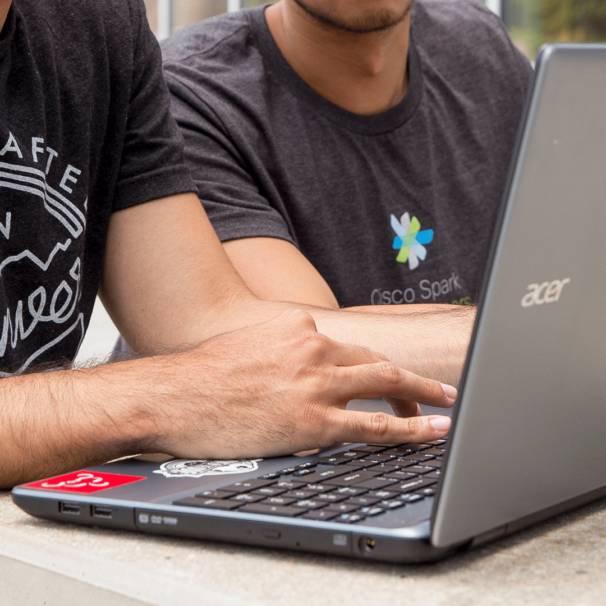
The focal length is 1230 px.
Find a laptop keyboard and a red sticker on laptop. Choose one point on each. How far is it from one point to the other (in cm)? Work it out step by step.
Laptop keyboard: at (337, 485), depth ≈ 68.2 cm
Red sticker on laptop: at (85, 482), depth ≈ 73.2 cm
Offset in the image plane ≈ 14.9 cm
Depth offset = 73.2 − 68.2 = 5.0 cm
Distance = √(offset in the image plane² + depth offset²) = √(14.9² + 5.0²) = 15.7 cm
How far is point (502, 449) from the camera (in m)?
0.609
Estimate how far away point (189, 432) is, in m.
0.788
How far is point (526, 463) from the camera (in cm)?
62.6
